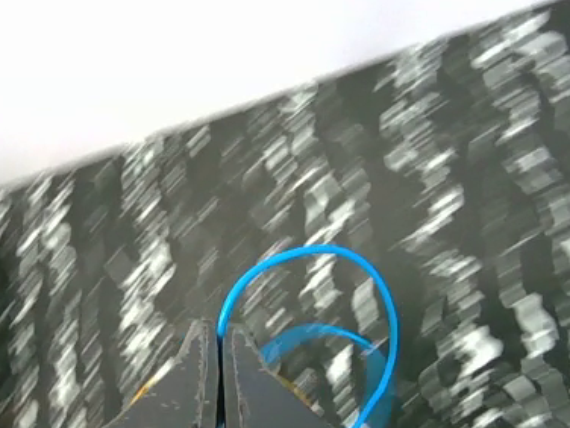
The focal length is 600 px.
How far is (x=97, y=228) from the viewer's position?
2.425 ft

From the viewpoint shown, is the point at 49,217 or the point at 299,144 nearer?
the point at 299,144

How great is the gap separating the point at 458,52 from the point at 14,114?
0.518 meters

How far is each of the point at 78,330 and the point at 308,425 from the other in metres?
0.656

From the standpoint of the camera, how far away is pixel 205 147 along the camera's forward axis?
0.742 m

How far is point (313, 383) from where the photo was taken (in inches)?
22.56

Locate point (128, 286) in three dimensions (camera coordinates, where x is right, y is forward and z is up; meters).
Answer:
(-0.186, 0.687, -0.085)

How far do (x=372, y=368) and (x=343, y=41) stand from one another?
1.180ft

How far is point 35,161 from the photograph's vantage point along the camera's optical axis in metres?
0.782

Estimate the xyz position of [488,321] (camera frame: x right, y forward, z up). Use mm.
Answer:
(184, 552, -98)

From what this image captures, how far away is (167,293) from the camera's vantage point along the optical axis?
66.7 cm

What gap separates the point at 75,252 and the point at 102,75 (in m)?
0.225

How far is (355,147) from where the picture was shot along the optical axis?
67.6cm

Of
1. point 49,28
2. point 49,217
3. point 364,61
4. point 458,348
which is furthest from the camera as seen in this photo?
point 49,217

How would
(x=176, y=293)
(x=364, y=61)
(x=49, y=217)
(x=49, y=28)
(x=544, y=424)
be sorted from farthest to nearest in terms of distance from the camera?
(x=49, y=217) → (x=364, y=61) → (x=176, y=293) → (x=49, y=28) → (x=544, y=424)

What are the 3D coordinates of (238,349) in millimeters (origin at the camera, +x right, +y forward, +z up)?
(-9, 120, -28)

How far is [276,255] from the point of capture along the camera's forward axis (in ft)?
2.119

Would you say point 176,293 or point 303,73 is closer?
point 176,293

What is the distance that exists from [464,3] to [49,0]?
0.430 meters

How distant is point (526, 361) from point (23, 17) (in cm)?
57.2

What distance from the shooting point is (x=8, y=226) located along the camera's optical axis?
0.790m

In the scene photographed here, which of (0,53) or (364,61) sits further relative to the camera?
(364,61)

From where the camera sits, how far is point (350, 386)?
0.561m
